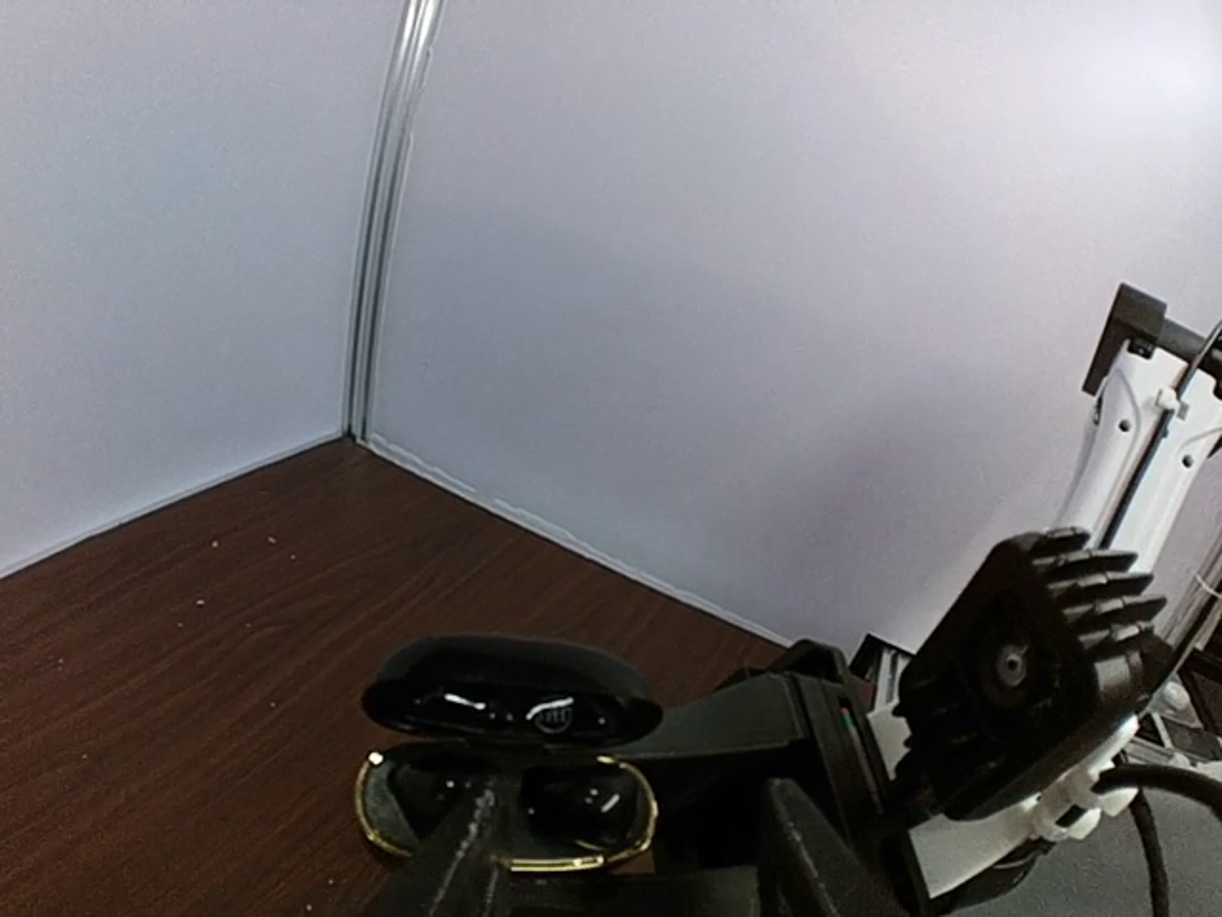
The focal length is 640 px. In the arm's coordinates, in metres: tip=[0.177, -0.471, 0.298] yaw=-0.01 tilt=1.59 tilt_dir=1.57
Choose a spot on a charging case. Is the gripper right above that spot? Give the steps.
Charging case: at (512, 690)
Spot straight below the gripper: (617, 850)
Error right in the picture ~ -0.022 m
Error up in the picture ~ 0.015 m
Picture right, in the arm's axes = (cos(yaw), sin(yaw)) = (cos(-0.01), sin(-0.01)) = (1.000, -0.010)
Picture up, in the arm's axes = (-sin(yaw), cos(yaw)) = (0.010, 1.000)
Move = error right * picture right + error up * picture up = -0.022 * (1.000, -0.010) + 0.015 * (0.010, 1.000) = (-0.022, 0.015) m
New position = tip + move = (0.177, -0.471) + (-0.022, 0.015) = (0.155, -0.456) m
Distance to move = sqrt((-0.022)**2 + 0.015**2) = 0.027 m
Lined up (within 0.02 m)? 0.027 >= 0.02, so no
